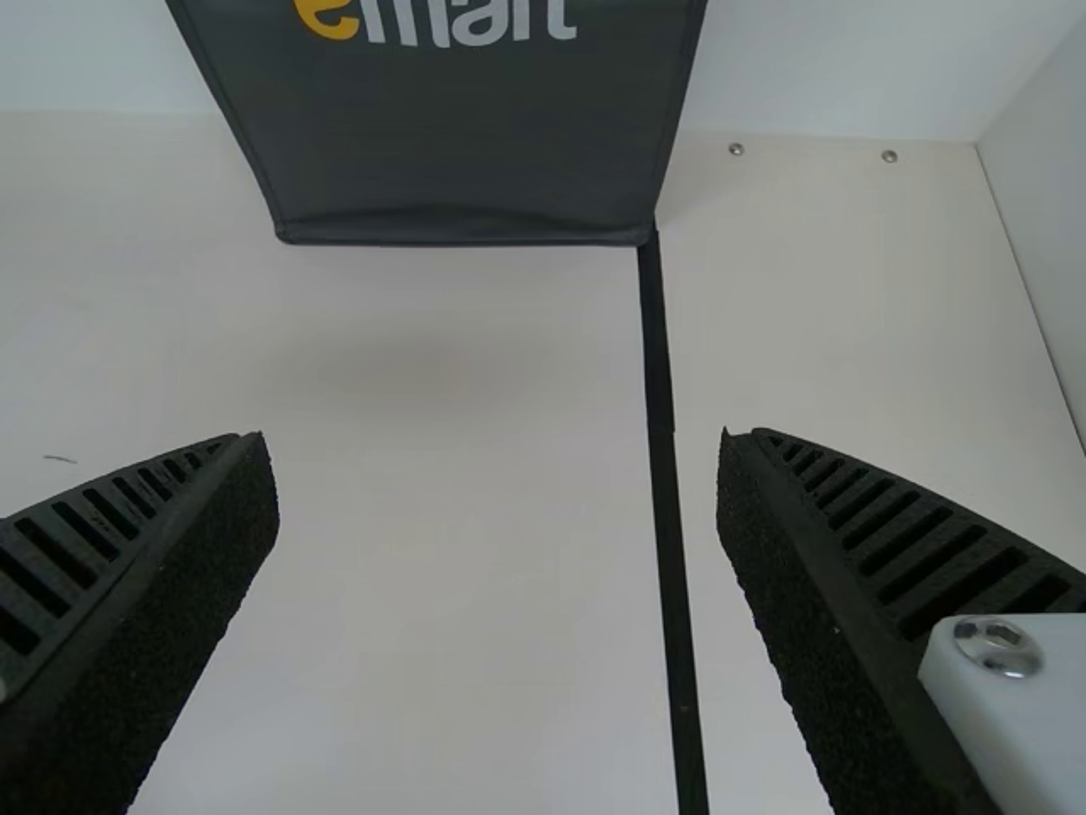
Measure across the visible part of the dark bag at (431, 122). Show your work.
Real span ≈ 28.9 cm
Edge pixels: (229, 122), (676, 122)
Apparent span = 676 - 229 = 447 px
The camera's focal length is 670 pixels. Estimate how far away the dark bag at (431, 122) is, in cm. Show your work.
Distance from the camera = focal length · real span / apparent span = 670 · 28.9 / 447 = 43.3 cm
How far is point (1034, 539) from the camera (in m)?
0.454
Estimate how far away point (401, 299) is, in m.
0.508
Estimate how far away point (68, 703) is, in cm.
6.3
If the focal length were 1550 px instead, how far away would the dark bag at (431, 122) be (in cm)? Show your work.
Distance from the camera = focal length · real span / apparent span = 1550 · 28.9 / 447 = 100.2 cm
